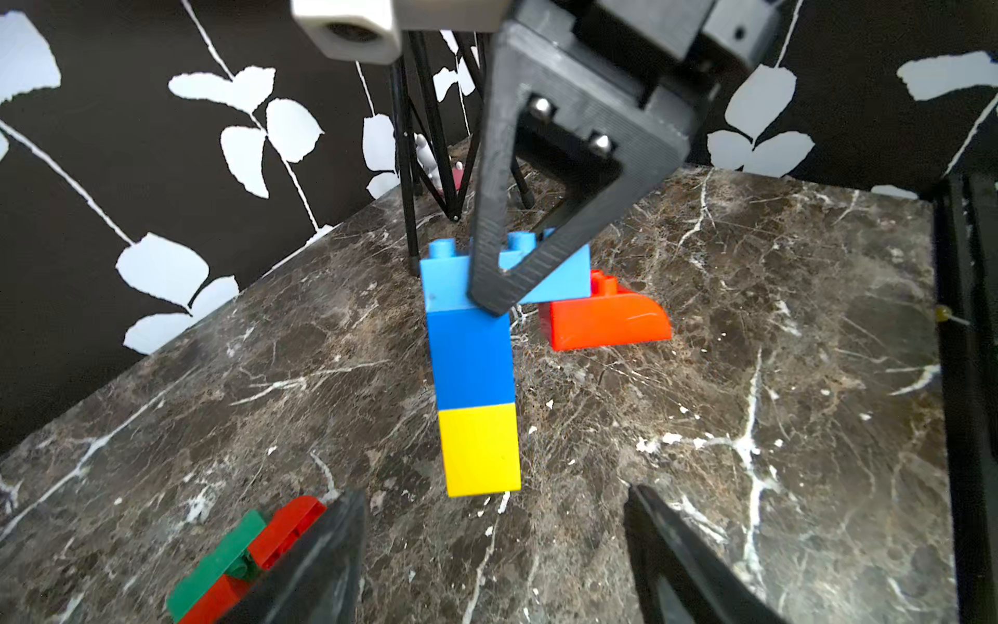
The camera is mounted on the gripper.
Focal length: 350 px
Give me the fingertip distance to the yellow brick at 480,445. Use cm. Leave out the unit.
5.0
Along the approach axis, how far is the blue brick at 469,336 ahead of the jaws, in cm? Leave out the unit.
5.2
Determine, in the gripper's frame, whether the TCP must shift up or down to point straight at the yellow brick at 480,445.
down
